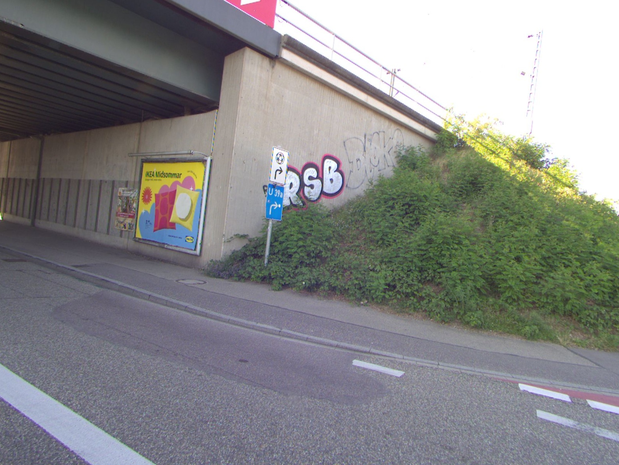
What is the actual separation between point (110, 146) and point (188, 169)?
5647 millimetres

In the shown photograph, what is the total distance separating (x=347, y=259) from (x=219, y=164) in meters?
4.63

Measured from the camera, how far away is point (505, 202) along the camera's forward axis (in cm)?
1030

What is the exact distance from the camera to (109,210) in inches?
590

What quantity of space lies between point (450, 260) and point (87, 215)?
14.7 m

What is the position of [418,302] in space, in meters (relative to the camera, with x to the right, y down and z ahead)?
(2.42, 1.47, 8.28)

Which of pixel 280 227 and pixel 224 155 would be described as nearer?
pixel 224 155

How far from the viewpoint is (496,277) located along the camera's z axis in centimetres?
834

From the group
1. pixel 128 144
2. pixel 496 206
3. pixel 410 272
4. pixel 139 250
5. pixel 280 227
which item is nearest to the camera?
pixel 410 272

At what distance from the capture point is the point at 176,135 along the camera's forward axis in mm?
12448

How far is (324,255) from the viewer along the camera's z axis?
9.72 meters

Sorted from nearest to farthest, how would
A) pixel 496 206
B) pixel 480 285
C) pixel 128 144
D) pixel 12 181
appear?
pixel 480 285 → pixel 496 206 → pixel 128 144 → pixel 12 181

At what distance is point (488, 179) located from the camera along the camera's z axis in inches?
485

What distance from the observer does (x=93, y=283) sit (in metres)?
8.60

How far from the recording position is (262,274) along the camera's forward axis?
31.0 feet

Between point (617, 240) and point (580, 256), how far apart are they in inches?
65.7

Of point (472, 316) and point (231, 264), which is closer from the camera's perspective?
point (472, 316)

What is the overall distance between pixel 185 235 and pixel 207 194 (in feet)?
4.60

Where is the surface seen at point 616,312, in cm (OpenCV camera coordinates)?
(650, 163, 777)

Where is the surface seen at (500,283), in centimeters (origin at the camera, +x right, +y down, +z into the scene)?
(420, 107, 817)

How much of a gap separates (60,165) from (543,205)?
20072 millimetres

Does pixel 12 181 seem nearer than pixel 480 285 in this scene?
No

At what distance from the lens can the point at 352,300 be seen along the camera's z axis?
8.28 m
